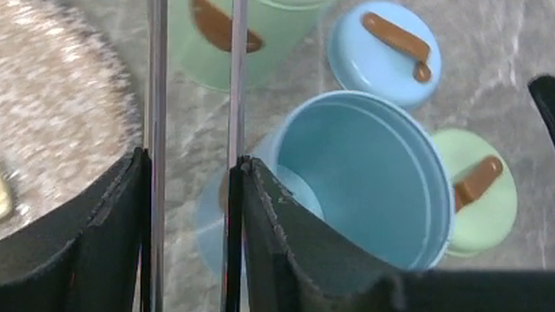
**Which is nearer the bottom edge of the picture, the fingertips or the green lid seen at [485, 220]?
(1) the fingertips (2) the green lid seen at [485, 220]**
(2) the green lid seen at [485, 220]

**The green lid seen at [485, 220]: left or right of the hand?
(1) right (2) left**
(1) right

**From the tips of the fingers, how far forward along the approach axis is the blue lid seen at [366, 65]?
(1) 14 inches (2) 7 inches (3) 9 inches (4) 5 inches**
(3) 9 inches

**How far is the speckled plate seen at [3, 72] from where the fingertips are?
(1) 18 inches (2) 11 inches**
(2) 11 inches

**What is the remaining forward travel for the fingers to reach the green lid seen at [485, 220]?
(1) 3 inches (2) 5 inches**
(2) 5 inches

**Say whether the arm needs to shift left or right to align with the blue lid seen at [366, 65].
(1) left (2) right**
(2) right

